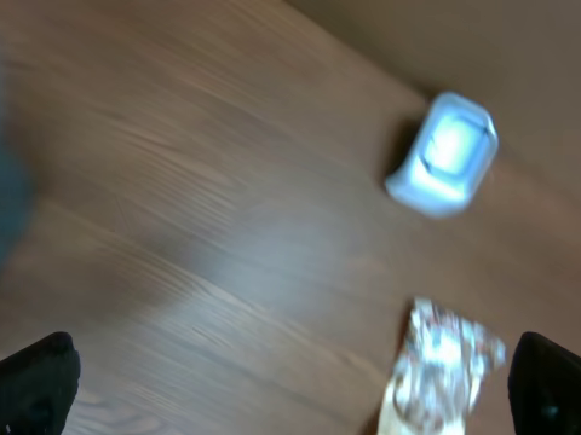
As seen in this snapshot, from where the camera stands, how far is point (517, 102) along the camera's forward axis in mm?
554

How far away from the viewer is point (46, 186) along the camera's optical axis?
0.41 m

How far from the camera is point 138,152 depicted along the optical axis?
0.45 metres

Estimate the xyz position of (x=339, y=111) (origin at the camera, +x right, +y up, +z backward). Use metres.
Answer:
(0.065, 0.142, -0.532)

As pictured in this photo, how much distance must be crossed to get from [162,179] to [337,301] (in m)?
0.26

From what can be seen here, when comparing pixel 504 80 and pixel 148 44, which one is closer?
pixel 148 44

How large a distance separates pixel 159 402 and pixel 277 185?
0.29 meters

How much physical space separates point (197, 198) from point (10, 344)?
249 millimetres

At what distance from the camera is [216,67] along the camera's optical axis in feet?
1.60

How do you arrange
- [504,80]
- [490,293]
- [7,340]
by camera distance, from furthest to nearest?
[490,293] → [504,80] → [7,340]

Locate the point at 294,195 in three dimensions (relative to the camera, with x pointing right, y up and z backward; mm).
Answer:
(5, 28, -500)

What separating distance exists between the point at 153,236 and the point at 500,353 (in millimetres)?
502

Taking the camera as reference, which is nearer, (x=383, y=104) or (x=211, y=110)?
(x=211, y=110)

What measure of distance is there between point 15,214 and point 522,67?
62.8 centimetres

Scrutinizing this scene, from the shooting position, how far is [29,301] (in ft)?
1.31

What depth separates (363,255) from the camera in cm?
52.1

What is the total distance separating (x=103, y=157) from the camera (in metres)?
0.43

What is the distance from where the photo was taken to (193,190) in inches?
18.21

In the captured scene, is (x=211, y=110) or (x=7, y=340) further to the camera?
(x=211, y=110)

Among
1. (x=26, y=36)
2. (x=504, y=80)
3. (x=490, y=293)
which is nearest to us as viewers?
(x=26, y=36)

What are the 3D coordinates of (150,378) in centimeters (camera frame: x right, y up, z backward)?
(-15.6, -18.0, -42.8)

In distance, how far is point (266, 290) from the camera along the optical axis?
0.48 m

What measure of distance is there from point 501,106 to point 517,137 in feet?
0.20
